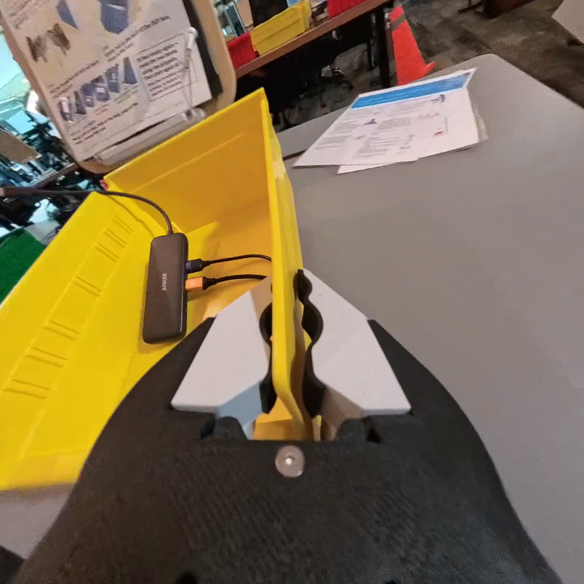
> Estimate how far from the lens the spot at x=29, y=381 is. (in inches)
6.6 inches
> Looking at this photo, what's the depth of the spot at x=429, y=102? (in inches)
16.4 inches
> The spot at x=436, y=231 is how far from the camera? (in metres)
0.243 metres
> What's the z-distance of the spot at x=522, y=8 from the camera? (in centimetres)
251.3 centimetres
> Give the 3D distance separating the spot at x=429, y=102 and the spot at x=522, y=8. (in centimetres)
395.2 centimetres
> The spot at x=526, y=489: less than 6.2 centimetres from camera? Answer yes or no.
no
